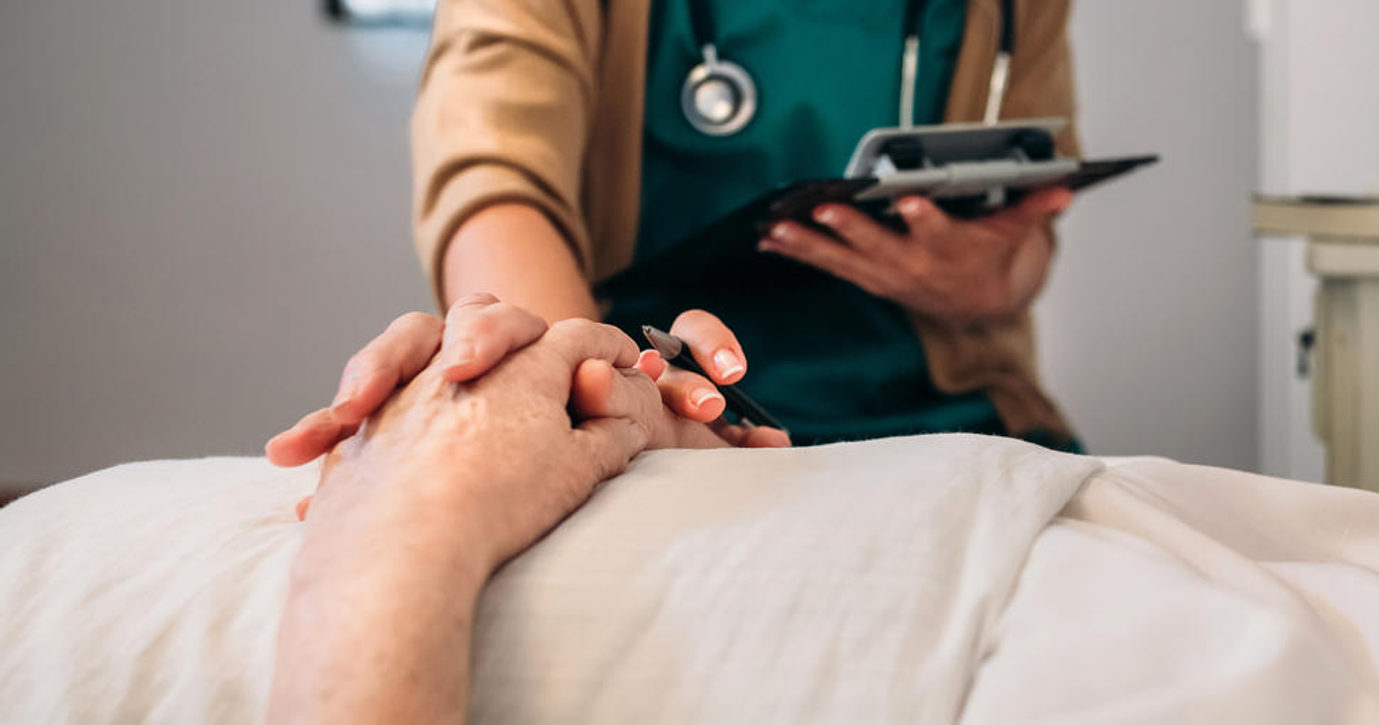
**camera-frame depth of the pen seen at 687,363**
64.2cm.

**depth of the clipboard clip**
77.3cm.

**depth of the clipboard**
73.8cm.

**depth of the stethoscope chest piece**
91.6cm.

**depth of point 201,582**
46.1cm.

